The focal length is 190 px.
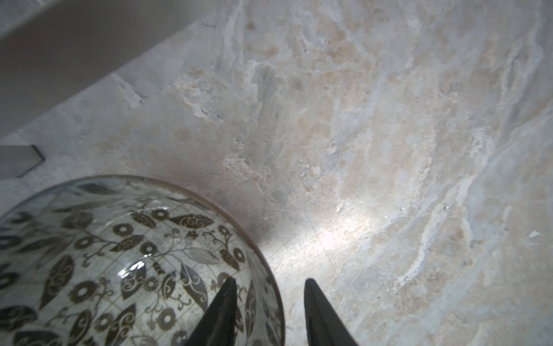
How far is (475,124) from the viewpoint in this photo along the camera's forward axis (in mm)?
130

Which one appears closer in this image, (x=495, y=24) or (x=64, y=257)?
(x=64, y=257)

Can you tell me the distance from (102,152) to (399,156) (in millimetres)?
188

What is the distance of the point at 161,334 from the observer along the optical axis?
0.12m

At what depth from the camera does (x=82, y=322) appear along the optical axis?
0.324 feet

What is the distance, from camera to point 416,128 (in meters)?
0.13

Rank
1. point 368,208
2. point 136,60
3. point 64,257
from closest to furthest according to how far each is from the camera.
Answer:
point 64,257 < point 136,60 < point 368,208

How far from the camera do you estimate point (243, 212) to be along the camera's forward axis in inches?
5.03

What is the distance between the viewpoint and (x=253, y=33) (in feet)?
0.37

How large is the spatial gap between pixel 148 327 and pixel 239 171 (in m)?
0.10

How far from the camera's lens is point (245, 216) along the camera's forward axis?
12.8 cm

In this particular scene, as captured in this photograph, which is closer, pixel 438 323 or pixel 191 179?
pixel 191 179

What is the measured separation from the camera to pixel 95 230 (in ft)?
0.31

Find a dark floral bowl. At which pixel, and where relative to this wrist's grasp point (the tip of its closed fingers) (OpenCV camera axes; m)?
(119, 254), offset (-0.084, -0.011, 0.014)

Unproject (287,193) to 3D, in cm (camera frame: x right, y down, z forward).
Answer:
(1.0, 1.0, 12.8)

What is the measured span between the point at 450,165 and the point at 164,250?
19.4 cm

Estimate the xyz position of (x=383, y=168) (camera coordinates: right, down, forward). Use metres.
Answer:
(0.075, -0.005, 0.130)

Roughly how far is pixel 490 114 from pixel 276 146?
0.478ft
